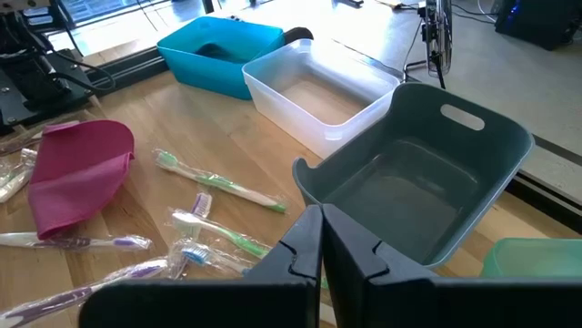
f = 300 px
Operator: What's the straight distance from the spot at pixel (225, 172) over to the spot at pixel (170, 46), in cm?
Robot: About 28.0 cm
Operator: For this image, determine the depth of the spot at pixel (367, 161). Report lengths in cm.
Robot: About 35.3 cm
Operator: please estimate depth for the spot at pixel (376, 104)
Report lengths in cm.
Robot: About 33.9 cm
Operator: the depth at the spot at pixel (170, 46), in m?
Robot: About 0.502 m
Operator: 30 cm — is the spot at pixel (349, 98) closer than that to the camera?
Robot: No
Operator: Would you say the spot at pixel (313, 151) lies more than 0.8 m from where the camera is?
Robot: No
